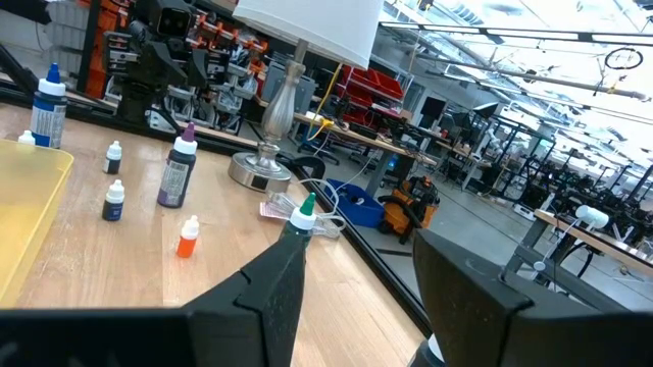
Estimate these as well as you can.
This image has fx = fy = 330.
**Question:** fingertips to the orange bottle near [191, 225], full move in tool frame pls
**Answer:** Left by 16.2 cm, down by 11.3 cm, forward by 22.6 cm

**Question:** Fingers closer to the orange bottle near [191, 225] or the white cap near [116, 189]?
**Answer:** The orange bottle

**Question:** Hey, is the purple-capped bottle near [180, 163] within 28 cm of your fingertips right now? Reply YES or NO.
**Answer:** NO

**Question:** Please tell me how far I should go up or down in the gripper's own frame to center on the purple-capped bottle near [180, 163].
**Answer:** Down by 7.0 cm

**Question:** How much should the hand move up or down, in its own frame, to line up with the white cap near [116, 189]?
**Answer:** Down by 7.8 cm

